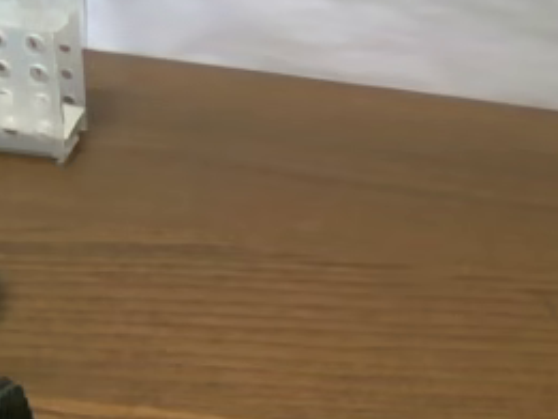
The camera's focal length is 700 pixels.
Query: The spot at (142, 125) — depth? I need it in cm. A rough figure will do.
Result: Around 52 centimeters.
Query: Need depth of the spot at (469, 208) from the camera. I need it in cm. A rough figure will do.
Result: Around 46 centimeters.
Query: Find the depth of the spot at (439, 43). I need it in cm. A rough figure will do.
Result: Around 60 centimeters.
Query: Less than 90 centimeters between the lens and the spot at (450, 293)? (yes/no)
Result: Yes.
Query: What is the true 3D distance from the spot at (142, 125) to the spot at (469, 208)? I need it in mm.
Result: Around 242 millimeters.
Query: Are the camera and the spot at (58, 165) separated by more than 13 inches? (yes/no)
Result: Yes.
